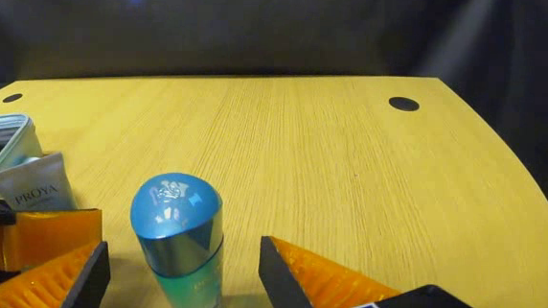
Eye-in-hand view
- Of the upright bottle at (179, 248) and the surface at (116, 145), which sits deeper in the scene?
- The surface at (116, 145)
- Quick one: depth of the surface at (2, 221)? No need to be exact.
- 12 cm
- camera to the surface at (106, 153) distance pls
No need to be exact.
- 41 cm
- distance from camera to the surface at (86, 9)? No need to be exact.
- 56 cm
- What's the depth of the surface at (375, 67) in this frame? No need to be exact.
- 66 cm
